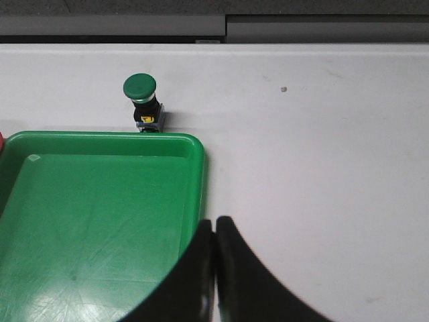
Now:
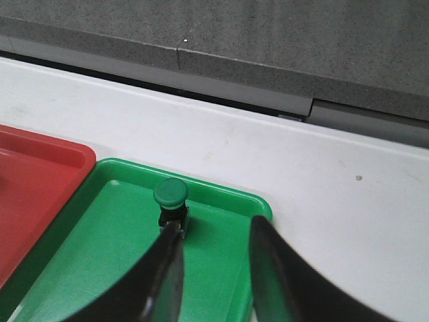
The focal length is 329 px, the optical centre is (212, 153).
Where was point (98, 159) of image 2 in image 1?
[5, 136]
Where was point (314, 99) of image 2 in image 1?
[227, 15]
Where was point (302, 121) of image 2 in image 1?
[221, 42]
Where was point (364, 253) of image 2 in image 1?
[297, 162]
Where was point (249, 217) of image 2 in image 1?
[183, 157]
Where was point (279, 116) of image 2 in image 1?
[196, 42]
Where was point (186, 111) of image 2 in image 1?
[95, 58]
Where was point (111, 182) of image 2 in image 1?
[30, 158]
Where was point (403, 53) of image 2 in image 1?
out of view
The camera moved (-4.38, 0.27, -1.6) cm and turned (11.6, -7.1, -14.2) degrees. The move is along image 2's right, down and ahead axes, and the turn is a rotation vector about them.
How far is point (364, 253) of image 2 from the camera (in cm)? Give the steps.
Match in image 1: (297, 162)
Lens distortion: small
Corrected for the turn = (297, 162) rotated by (-11.6, 7.1, 14.2) degrees = (332, 259)
Parallax in x = 332 - 364 = -32 px
Pixels from centre = 332 - 212 = 120 px
Depth = (focal length · move right - pixels from centre · move ahead) / parallax = (329 · (-4.38) - 120 · (-1.6)) / (-32) = (-1441.02 - (-192)) / (-32) = -1249.02 / (-32) = 39.0 cm
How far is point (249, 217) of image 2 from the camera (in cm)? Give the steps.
Match in image 1: (183, 157)
Lens distortion: small
Corrected for the turn = (183, 157) rotated by (-11.6, 7.1, 14.2) degrees = (215, 222)
Parallax in x = 215 - 249 = -34 px
Pixels from centre = 215 - 212 = 3 px
Depth = (focal length · move right - pixels from centre · move ahead) / parallax = (329 · (-4.38) - 3 · (-1.6)) / (-34) = (-1441.02 - (-4.8)) / (-34) = -1436.22 / (-34) = 42.2 cm
